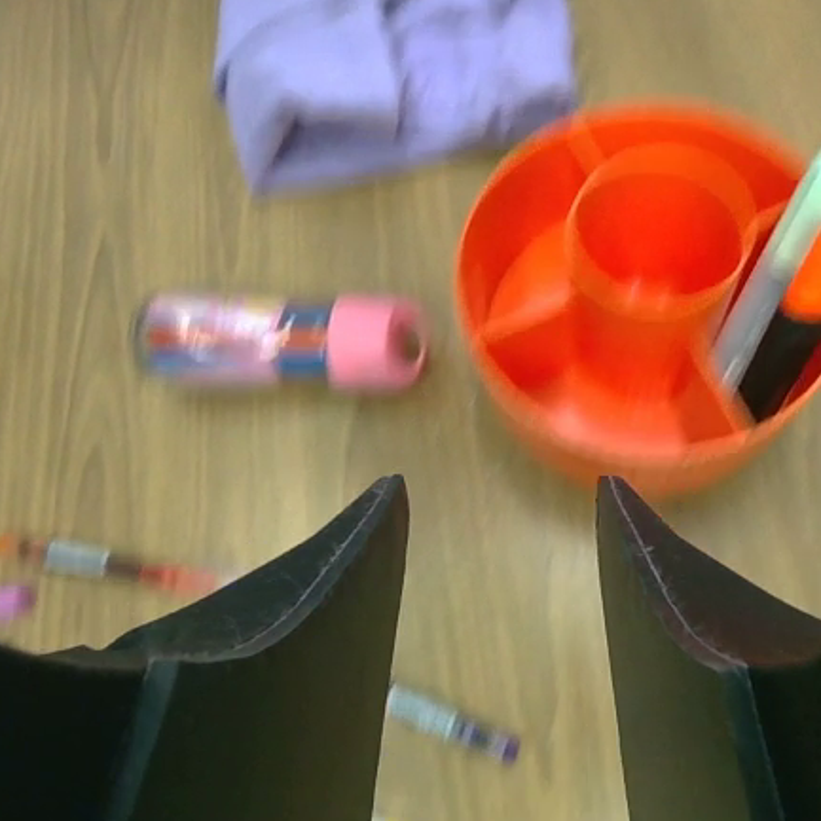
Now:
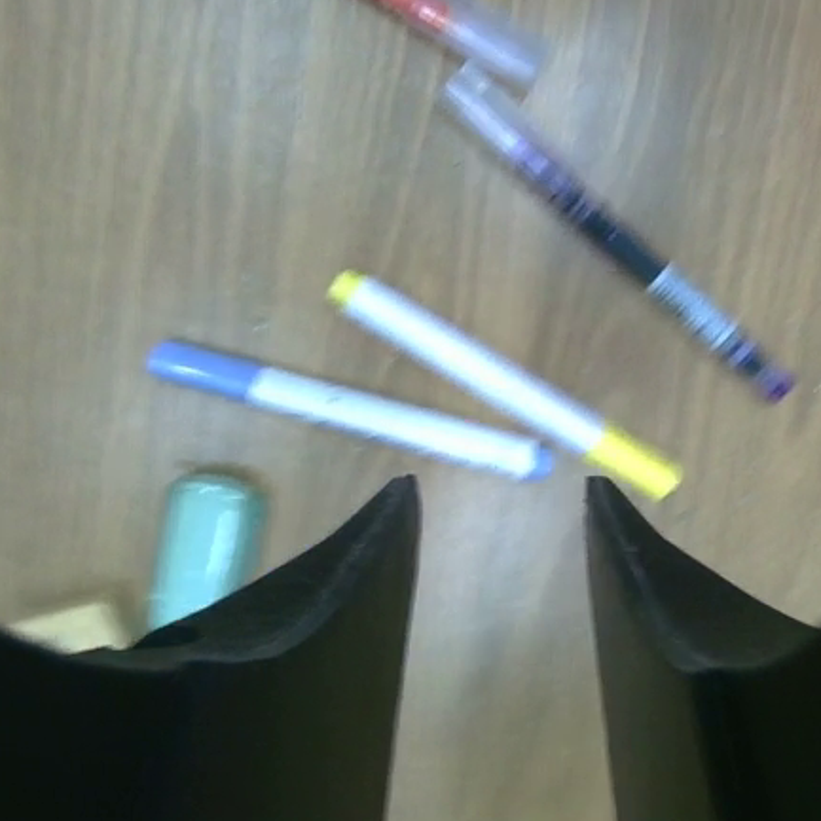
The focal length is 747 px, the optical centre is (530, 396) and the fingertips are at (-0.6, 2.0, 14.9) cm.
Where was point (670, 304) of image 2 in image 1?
[407, 717]
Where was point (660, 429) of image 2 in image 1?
[439, 817]
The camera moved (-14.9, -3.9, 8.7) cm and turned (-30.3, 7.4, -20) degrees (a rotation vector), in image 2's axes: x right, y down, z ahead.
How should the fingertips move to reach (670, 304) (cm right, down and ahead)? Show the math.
Match in image 1: (407, 717)
Lens distortion: small
Corrected for the turn = (407, 717) rotated by (30.3, -7.4, 20) degrees = (283, 238)
Disparity in x = 283 - 670 = -387 px
Pixels from centre = 283 - 530 = -247 px
Depth = (focal length * move right - pixels from centre * move ahead) / disparity = (747 * (-14.9) - (-247) * 8.7) / (-387) = (-11130.3 - (-2148.9)) / (-387) = -8981.4 / (-387) = 23.2 cm
Right of the camera = (x - centre x) * depth / focal length = (670 - 530) * 23.2 / 747 = 4.3 cm
Down from the camera = (y - centre y) * depth / focal length = (304 - 396) * 23.2 / 747 = -2.9 cm
From the fingertips = (right, down, depth) - fingertips = (4.3, -2.9, 23.2) - (-0.6, 2.0, 14.9) = (4.9, -4.9, 8.3) cm
Between the fingers? no
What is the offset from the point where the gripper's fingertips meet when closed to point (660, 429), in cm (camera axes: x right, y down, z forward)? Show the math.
Match in image 1: (439, 817)
Lens distortion: small
Corrected for the turn = (439, 817) rotated by (30.3, -7.4, 20) degrees = (294, 331)
Disparity in x = 294 - 660 = -366 px
Pixels from centre = 294 - 530 = -236 px
Depth = (focal length * move right - pixels from centre * move ahead) / disparity = (747 * (-14.9) - (-236) * 8.7) / (-366) = (-11130.3 - (-2053.2)) / (-366) = -9077.1 / (-366) = 24.8 cm
Right of the camera = (x - centre x) * depth / focal length = (660 - 530) * 24.8 / 747 = 4.3 cm
Down from the camera = (y - centre y) * depth / focal length = (429 - 396) * 24.8 / 747 = 1.1 cm
From the fingertips = (right, down, depth) - fingertips = (4.3, 1.1, 24.8) - (-0.6, 2.0, 14.9) = (4.9, -0.9, 9.9) cm
Between the fingers? no
